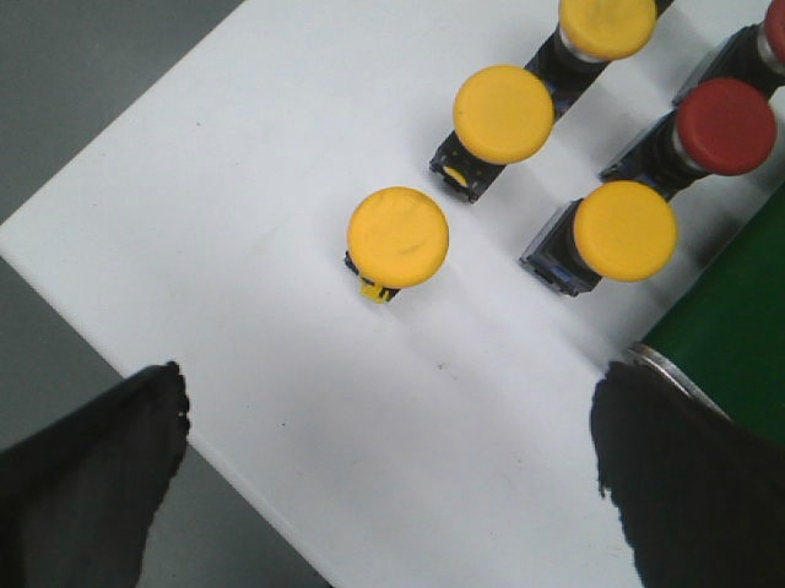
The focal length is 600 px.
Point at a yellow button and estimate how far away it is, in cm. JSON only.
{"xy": [503, 113], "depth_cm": 22.7}
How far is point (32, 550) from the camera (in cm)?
6.2
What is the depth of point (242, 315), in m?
0.288
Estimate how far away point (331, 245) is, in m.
0.294
